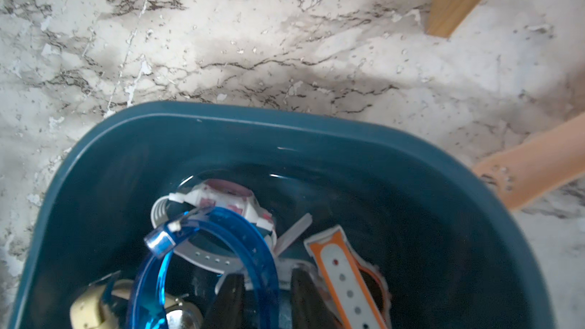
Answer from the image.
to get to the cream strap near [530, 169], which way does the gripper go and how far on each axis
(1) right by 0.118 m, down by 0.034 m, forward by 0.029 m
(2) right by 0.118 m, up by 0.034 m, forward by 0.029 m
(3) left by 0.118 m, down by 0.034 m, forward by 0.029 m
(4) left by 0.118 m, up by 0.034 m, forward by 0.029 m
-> 2
